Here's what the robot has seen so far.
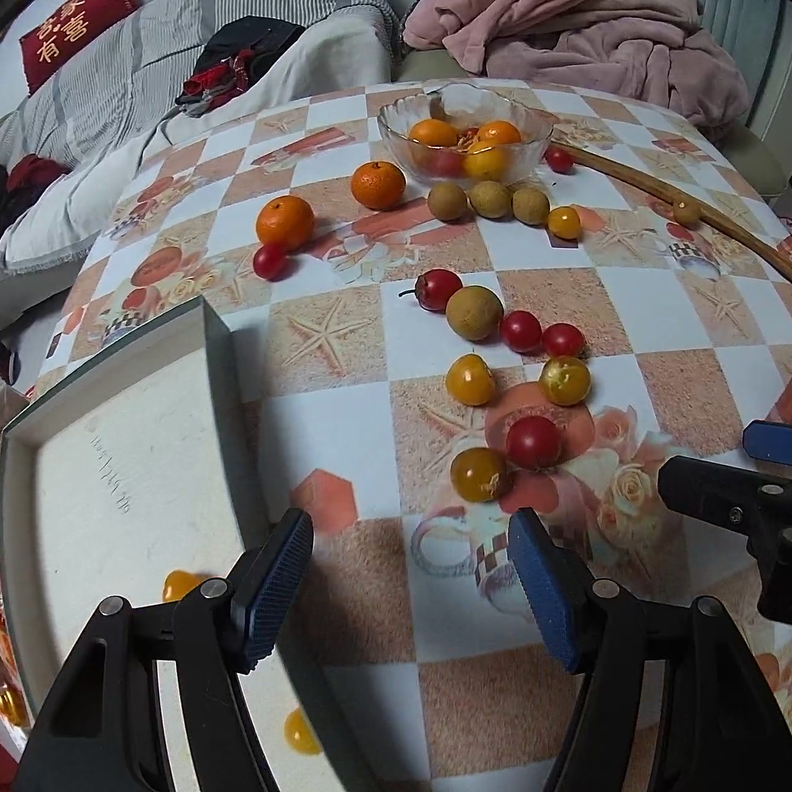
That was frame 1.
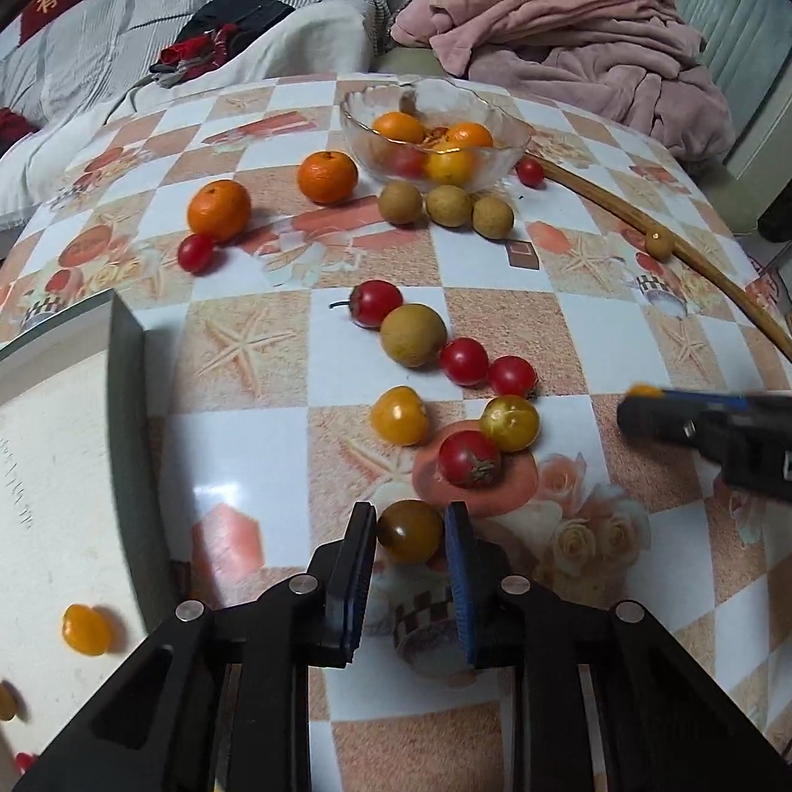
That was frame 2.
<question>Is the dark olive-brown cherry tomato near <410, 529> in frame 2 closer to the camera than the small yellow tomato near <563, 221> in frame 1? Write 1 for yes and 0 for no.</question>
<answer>1</answer>
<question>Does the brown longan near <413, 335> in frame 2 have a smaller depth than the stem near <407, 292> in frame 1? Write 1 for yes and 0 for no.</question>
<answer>1</answer>
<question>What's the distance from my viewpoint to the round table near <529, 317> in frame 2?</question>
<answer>18.3cm.</answer>
